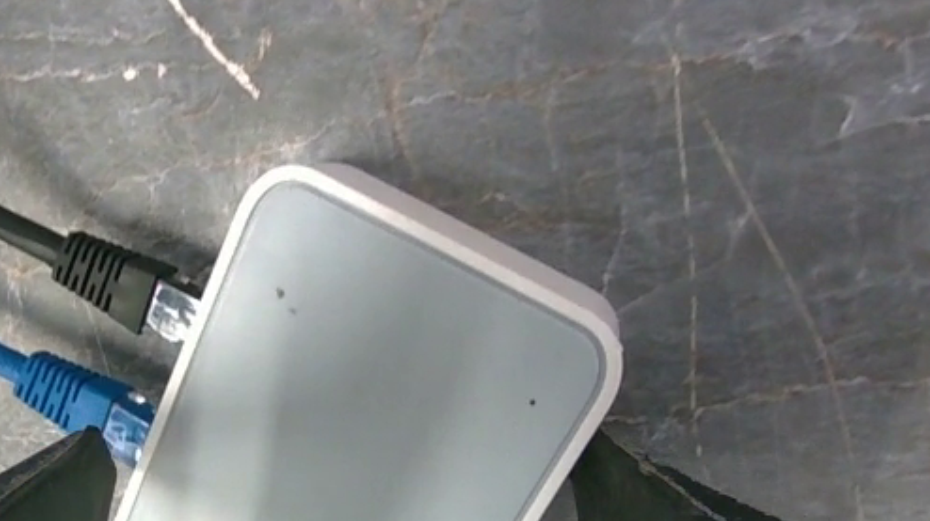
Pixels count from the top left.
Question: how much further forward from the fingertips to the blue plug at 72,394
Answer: 1.6 centimeters

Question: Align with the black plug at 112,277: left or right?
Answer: left

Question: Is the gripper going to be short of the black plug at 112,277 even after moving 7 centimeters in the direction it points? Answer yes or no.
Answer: no

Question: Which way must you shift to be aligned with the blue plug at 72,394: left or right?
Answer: left

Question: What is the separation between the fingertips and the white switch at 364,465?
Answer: 1.1 centimeters

